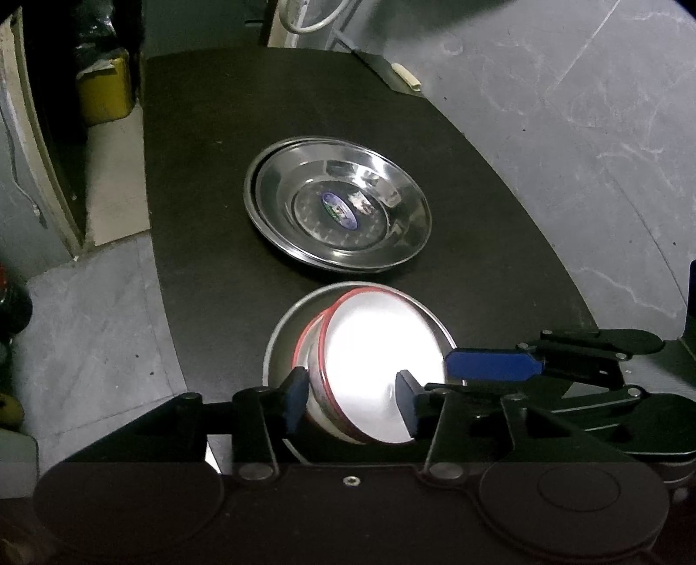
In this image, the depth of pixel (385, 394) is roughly 16.0cm.
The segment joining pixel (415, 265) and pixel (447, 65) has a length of 43.3cm.
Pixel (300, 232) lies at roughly 26.1cm from the camera.
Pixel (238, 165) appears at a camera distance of 29.3cm.
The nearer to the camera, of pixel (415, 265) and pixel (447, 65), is pixel (415, 265).
